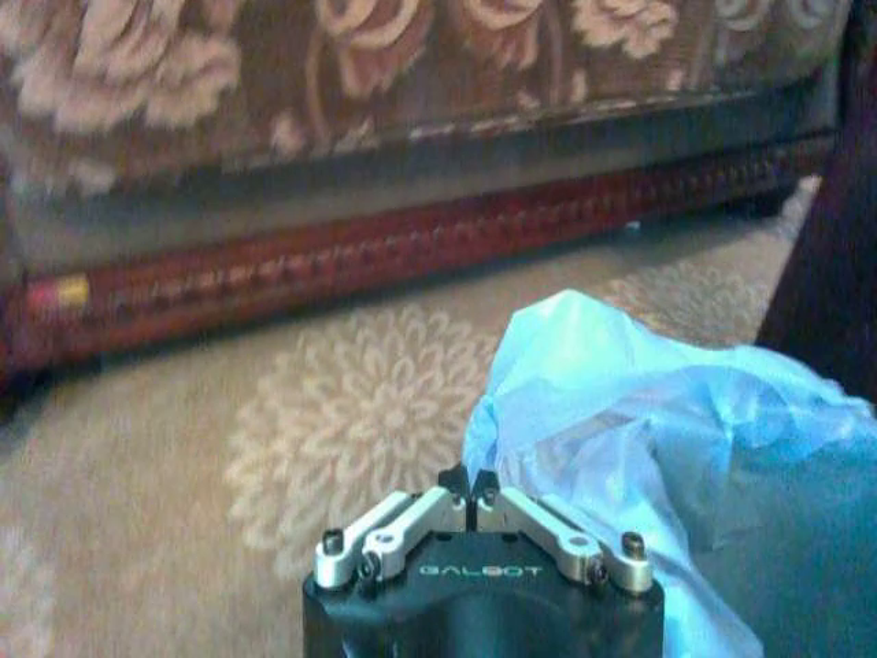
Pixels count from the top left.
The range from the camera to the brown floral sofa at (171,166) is 18.5 inches.
